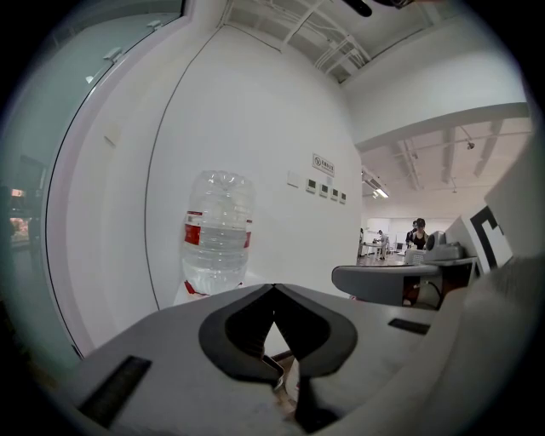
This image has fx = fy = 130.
1. Depth estimate for pixel [291, 169], please. Answer in centimetres. A rough figure will do. Leave out the unit.
82
2. Please identify which of pixel [297, 243] and pixel [341, 146] is nearest the camera.
pixel [297, 243]
3. How far is it from pixel [291, 169] over to pixel [338, 146]? Answer in centimetres. A rough figure will do. Leave out the unit.
72
4. Give me the range from the camera to pixel [174, 139]. Answer in centimetres. A rough figure will do. Leave out the unit.
48
5. Tell me the distance from the viewpoint to pixel [379, 220]. Answer in centimetres. A rough figure will do. Leave out the unit.
588
6. How far into the scene is pixel [338, 146], counting from the camera? Answer in centimetres. A rough figure will do. Leave out the unit.
110
7. What's the range from the camera to pixel [244, 238]? Answer in centimetres. A rough figure will do. Leave out the unit.
44
8. what is distance between pixel [379, 220] and pixel [244, 238]
Answer in centimetres. A rough figure will do. Leave out the unit.
804
